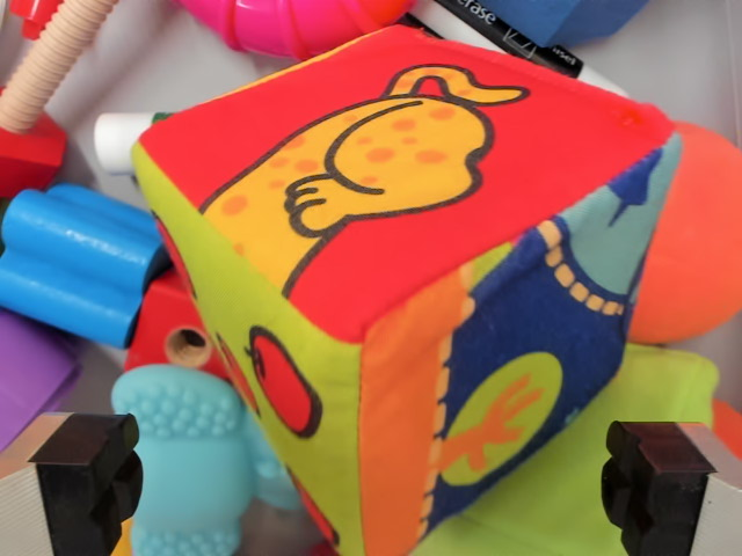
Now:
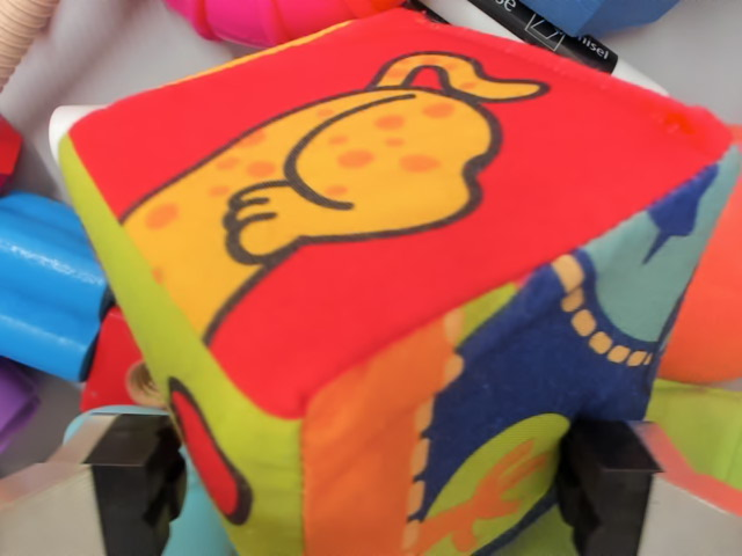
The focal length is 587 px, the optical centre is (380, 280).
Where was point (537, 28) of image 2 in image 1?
[513, 38]
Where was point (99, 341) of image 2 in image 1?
[141, 312]
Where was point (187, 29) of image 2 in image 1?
[214, 40]
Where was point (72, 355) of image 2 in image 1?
[118, 324]
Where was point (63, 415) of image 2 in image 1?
[102, 379]
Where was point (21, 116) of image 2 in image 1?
[65, 116]
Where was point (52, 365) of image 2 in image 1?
[101, 333]
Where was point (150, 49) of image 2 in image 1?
[180, 57]
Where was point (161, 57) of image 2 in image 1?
[190, 64]
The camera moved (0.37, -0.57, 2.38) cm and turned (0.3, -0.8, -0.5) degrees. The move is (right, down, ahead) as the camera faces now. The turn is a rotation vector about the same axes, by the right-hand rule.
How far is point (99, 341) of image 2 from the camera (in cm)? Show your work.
In image 1: (141, 312)
Lens distortion: small
With the camera's turn undone = (141, 312) rotated by (-0.3, 0.8, 0.5) degrees = (150, 313)
Disparity in x = 150 - 99 = 51 px
Pixels from centre = 150 - 380 = -230 px
Depth = (focal length × move right - pixels from centre × move ahead) / disparity = (587 × 0.37 - (-230) × 2.38) / 51 = (217.19 - (-547.4)) / 51 = 764.59 / 51 = 15.0 cm
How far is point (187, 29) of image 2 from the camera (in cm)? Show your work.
In image 1: (214, 40)
Lens distortion: small
With the camera's turn undone = (214, 40) rotated by (-0.3, 0.8, 0.5) degrees = (225, 43)
Disparity in x = 225 - 187 = 38 px
Pixels from centre = 225 - 380 = -155 px
Depth = (focal length × move right - pixels from centre × move ahead) / disparity = (587 × 0.37 - (-155) × 2.38) / 38 = (217.19 - (-368.9)) / 38 = 586.09 / 38 = 15.4 cm
